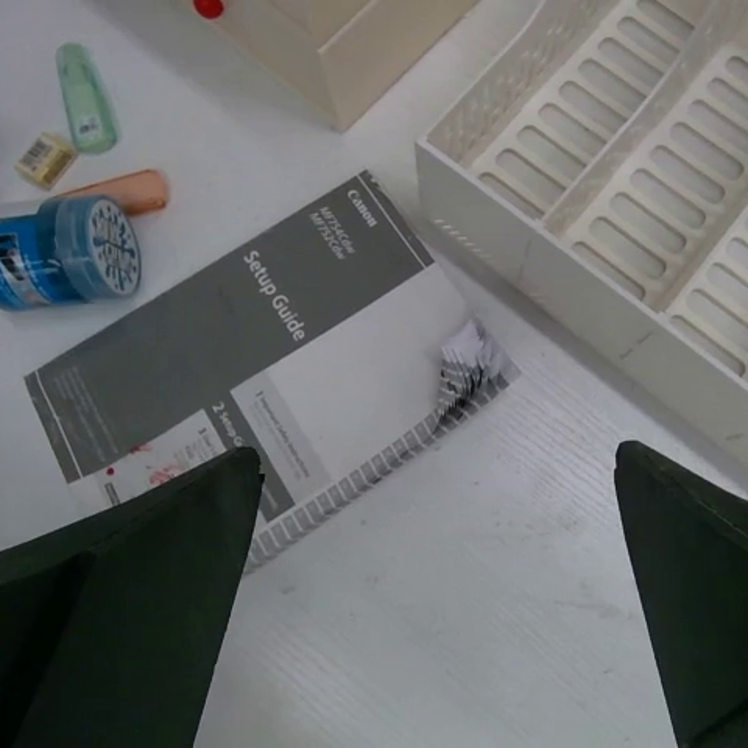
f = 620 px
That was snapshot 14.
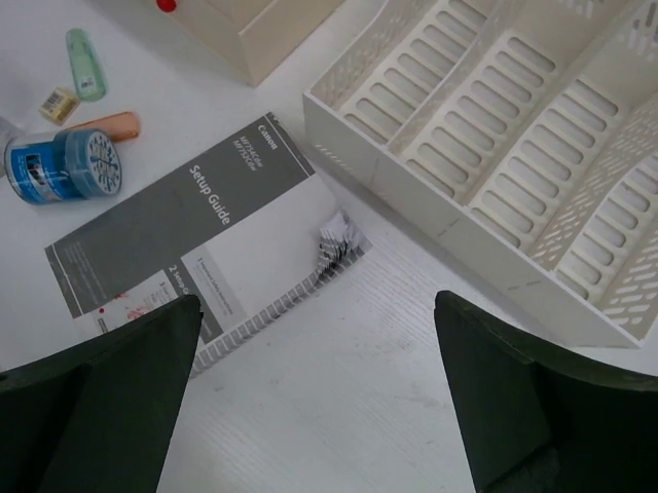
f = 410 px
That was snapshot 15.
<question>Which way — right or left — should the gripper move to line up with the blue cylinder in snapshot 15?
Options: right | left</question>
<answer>left</answer>
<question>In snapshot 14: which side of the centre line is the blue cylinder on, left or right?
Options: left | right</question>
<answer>left</answer>
